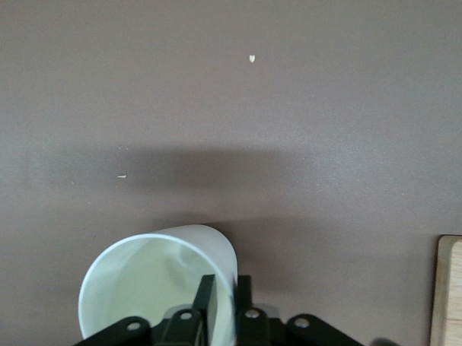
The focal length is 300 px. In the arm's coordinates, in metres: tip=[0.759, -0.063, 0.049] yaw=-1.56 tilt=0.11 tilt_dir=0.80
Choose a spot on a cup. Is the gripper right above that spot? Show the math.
Cup: pixel (149, 292)
Spot straight below the gripper: (225, 290)
Gap right in the image: about -0.051 m
Gap up in the image: about -0.008 m
Image right, in the arm's axes = (cos(yaw), sin(yaw)) = (cos(-1.56), sin(-1.56)) = (0.011, -1.000)
Image up, in the arm's axes = (-sin(yaw), cos(yaw)) = (1.000, 0.011)
Move = gap right * image right + gap up * image up = -0.051 * (0.011, -1.000) + (-0.008) * (1.000, 0.011) = (-0.009, 0.051) m
Target = tip + move = (0.759, -0.063) + (-0.009, 0.051) = (0.750, -0.012) m
Length of the move = sqrt((-0.009)^2 + 0.051^2) = 0.052 m
Lined up (within 0.02 m)? 0.052 >= 0.02, so no
